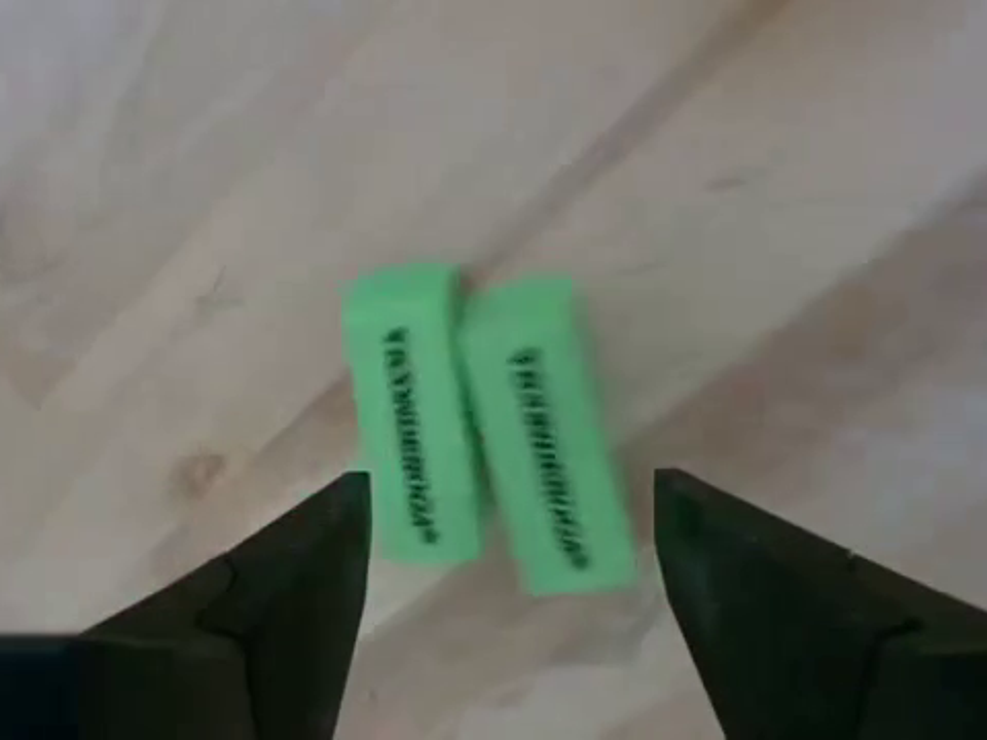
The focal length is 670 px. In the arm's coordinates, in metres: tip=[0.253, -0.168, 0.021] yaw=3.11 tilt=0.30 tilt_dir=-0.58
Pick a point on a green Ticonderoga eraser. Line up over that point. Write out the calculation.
Green Ticonderoga eraser: pixel (525, 348)
Going straight down, the gripper lands at: (522, 463)
Offset right in the image ≈ 0.000 m
Offset up in the image ≈ 0.022 m
Image right, in the arm's axes = (cos(yaw), sin(yaw)) = (cos(3.11), sin(3.11)) = (-1.000, 0.032)
Image up, in the arm's axes = (-sin(yaw), cos(yaw)) = (-0.032, -1.000)
Move = offset right × image right + offset up × image up = 0.000 × (-1.000, 0.032) + 0.022 × (-0.032, -1.000) = (-0.001, -0.022) m
New position = tip + move = (0.253, -0.168) + (-0.001, -0.022) = (0.252, -0.190) m
Distance to move = √((-0.001)² + (-0.022)²) = 0.022 m
Lined up before the move (within 0.02 m)? 0.022 ≥ 0.02, so no
